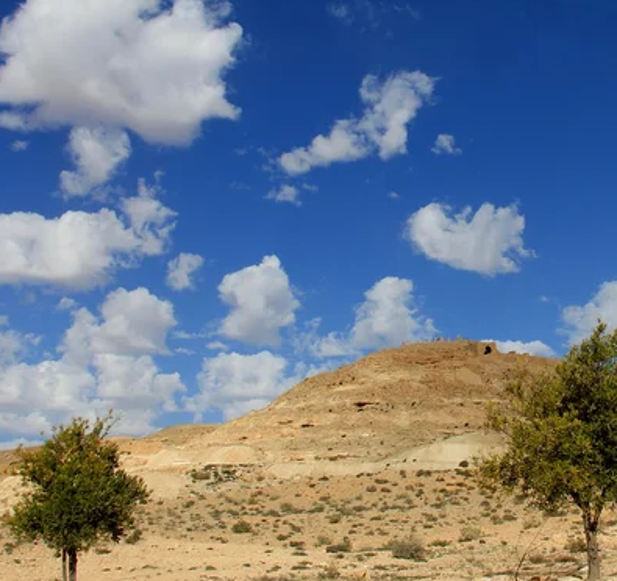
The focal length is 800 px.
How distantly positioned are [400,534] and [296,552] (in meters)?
7.30

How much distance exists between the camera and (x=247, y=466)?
78947mm

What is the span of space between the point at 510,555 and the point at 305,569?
8362 mm

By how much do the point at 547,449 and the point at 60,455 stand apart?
14649mm

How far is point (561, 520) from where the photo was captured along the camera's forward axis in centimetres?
4087

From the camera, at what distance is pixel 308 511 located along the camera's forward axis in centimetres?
5410

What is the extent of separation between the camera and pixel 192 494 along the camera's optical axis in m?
66.2

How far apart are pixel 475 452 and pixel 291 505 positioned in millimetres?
21431

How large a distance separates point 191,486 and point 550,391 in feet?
169

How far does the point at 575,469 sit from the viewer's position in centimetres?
2117

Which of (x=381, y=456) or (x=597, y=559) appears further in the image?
(x=381, y=456)

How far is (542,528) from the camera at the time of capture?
130 ft

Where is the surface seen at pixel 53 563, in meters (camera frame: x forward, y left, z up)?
(40.26, 12.84, -13.76)

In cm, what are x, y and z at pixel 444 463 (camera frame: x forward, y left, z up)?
(6911, -1150, -1470)

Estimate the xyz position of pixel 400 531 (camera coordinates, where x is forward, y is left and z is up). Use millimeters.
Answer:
(43558, -4903, -12950)

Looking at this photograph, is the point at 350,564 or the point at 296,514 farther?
the point at 296,514

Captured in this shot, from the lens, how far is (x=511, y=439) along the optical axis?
23.1 meters

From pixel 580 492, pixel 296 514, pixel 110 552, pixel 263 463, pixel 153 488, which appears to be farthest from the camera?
pixel 263 463

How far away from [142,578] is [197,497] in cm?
3316

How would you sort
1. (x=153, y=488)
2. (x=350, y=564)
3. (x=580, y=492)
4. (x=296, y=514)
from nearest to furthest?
(x=580, y=492) < (x=350, y=564) < (x=296, y=514) < (x=153, y=488)

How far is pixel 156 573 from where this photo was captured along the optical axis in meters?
32.9

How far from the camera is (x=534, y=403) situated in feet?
77.0

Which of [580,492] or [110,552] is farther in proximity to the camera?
[110,552]
